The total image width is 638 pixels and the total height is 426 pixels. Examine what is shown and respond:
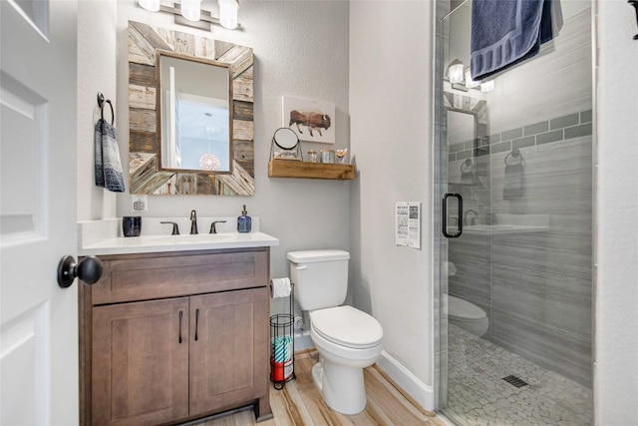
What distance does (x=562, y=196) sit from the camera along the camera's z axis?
1.25 m

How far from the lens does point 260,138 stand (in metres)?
2.06

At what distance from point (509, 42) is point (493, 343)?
148 cm

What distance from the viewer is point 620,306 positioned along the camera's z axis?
815mm

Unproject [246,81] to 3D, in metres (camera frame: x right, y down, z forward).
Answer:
(-0.52, -0.94, 1.98)

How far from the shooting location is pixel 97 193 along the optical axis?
1.41 metres

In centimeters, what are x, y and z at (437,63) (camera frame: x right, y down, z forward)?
(64, -81, 151)

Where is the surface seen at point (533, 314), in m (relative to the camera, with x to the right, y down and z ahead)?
(1.20, 0.57, 1.55)

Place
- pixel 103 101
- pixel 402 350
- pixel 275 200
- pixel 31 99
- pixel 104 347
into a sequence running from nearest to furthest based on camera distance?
pixel 31 99 → pixel 104 347 → pixel 103 101 → pixel 402 350 → pixel 275 200

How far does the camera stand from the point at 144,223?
174cm

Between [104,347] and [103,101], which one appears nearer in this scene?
[104,347]

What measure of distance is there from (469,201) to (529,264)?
0.49 m

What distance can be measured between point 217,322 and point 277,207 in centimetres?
96

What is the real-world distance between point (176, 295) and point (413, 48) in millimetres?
1841

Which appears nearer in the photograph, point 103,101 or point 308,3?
point 103,101

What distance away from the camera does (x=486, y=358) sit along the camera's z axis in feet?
4.86

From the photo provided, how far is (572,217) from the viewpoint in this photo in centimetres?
120

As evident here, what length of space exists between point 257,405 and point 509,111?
2.06 meters

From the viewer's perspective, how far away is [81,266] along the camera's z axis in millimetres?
585

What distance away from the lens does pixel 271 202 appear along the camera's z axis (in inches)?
82.2

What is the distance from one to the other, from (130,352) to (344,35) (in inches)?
103

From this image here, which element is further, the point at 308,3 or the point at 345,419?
the point at 308,3

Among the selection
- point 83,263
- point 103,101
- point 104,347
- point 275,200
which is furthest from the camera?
point 275,200
